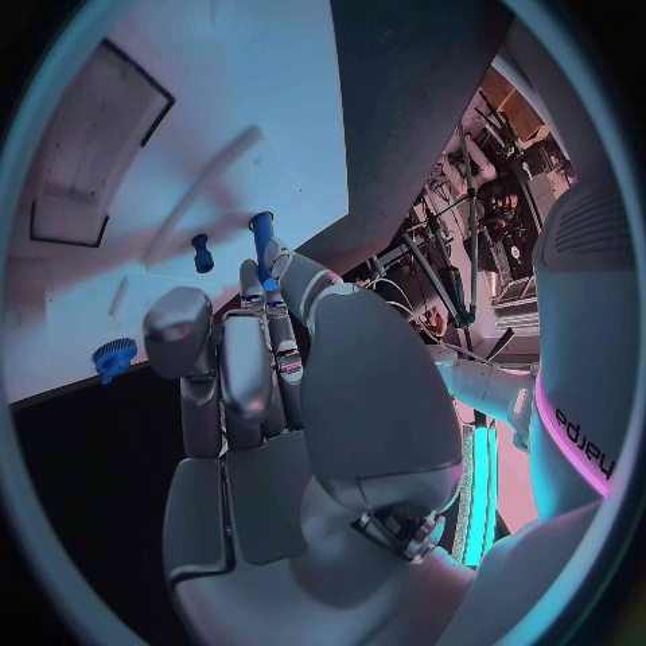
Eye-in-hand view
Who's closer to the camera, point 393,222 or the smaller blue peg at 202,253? The smaller blue peg at 202,253
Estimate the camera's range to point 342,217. Approx. 230 mm
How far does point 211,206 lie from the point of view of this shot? Approx. 94 mm
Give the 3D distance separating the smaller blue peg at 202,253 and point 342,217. Approx. 184 mm
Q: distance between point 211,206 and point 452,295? Approx. 729 mm
